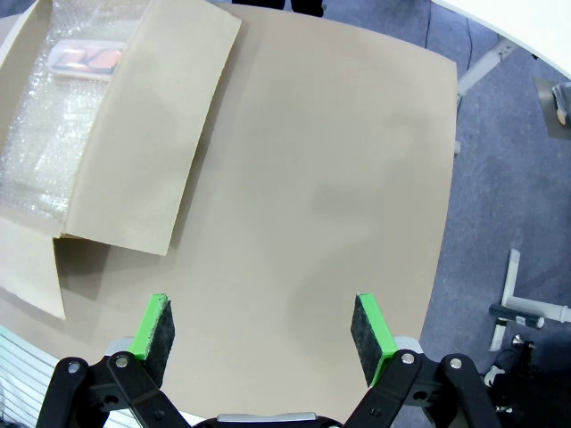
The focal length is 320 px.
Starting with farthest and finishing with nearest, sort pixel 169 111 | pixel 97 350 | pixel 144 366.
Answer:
1. pixel 97 350
2. pixel 169 111
3. pixel 144 366

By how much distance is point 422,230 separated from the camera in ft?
1.320

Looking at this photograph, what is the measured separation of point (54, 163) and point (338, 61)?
442mm

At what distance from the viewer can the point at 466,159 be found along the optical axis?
4.363 ft

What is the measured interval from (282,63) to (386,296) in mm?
345

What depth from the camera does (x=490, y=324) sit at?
1.273 m

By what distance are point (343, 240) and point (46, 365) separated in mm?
496

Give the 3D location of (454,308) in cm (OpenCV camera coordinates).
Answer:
(75.7, 39.4, 127.8)

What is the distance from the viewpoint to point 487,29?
1.411 metres

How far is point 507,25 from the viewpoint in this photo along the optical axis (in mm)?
452

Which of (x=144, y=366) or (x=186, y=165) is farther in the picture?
(x=186, y=165)

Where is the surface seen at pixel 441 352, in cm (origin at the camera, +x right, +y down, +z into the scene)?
(70.3, 60.0, 126.3)

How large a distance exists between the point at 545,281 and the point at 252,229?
5.579ft

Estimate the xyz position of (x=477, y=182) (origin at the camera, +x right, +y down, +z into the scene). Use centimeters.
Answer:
(89.8, -17.9, 132.3)

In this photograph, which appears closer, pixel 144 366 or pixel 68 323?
pixel 144 366

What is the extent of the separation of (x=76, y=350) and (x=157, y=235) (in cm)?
23.6

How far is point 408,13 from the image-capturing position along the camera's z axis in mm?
1398

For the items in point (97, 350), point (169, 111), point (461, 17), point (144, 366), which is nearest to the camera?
point (144, 366)

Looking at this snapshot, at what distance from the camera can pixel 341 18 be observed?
1.382 metres

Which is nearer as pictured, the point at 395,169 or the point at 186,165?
the point at 186,165

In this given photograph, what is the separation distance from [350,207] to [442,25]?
164.8cm

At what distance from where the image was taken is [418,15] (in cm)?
140.0

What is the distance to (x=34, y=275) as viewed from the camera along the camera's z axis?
30.5 centimetres
